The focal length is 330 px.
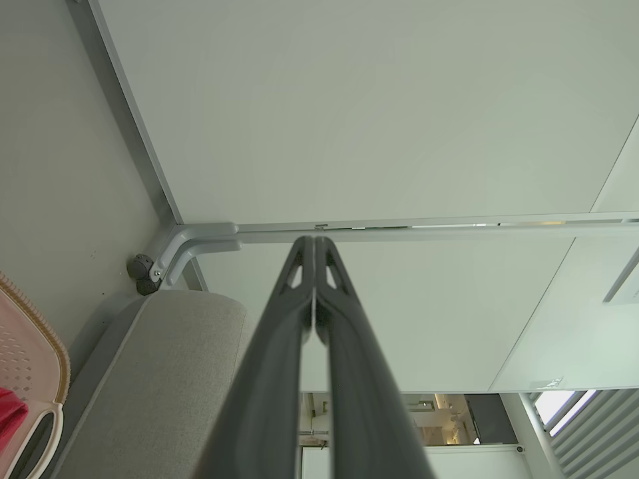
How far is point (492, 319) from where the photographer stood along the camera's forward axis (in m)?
1.189

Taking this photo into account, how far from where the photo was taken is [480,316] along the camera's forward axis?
1.175 meters

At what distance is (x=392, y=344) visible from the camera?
4.233 ft

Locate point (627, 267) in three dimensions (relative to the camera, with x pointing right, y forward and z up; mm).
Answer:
(978, 1046, -88)

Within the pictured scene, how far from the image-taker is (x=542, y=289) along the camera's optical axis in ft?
3.562

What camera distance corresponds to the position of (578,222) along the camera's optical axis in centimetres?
92.2

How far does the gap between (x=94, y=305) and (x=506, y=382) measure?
165.1 centimetres

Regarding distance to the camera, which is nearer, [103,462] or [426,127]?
[103,462]

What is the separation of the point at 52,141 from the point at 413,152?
0.752 metres

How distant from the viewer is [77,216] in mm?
629

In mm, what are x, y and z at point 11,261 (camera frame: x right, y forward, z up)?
(-499, 490, -36)

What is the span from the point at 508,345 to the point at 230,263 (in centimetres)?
110.3

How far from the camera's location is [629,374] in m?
1.494

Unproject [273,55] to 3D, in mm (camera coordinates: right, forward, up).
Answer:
(-92, 643, 376)

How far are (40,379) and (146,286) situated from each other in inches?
16.15

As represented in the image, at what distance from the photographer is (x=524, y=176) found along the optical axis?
818mm

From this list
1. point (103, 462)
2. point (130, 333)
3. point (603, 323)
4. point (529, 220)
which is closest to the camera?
point (103, 462)

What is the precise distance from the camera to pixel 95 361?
0.592m

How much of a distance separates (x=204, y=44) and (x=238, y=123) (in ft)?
0.564

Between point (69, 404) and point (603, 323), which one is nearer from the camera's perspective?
point (69, 404)

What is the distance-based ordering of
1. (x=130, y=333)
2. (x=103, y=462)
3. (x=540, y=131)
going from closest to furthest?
(x=103, y=462), (x=130, y=333), (x=540, y=131)

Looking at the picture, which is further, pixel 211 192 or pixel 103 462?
pixel 211 192

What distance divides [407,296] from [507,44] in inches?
29.63
